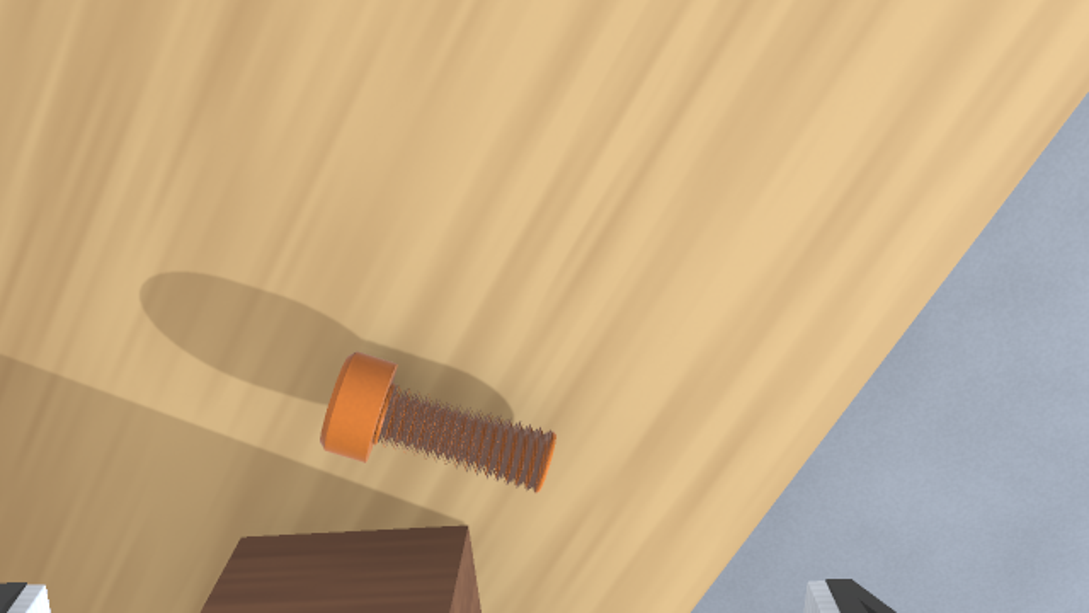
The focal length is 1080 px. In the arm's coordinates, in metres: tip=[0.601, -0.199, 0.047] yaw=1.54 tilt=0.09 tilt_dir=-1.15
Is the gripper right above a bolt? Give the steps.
Bolt: pixel (431, 428)
Where the gripper would land: (488, 363)
Error right in the picture ≈ -0.009 m
Error up in the picture ≈ -0.006 m
Picture right, in the arm's axes = (cos(yaw), sin(yaw)) = (cos(1.54), sin(1.54)) = (0.031, 1.000)
Picture up, in the arm's axes = (-sin(yaw), cos(yaw)) = (-1.000, 0.031)
Move = error right × picture right + error up × picture up = -0.009 × (0.031, 1.000) + (-0.006) × (-1.000, 0.031) = (0.006, -0.009) m
Goal = tip + move = (0.601, -0.199) + (0.006, -0.009) = (0.607, -0.208) m
Distance to move = √(0.006² + (-0.009)²) = 0.011 m
Lined up (within 0.02 m)? 0.011 < 0.02, so yes
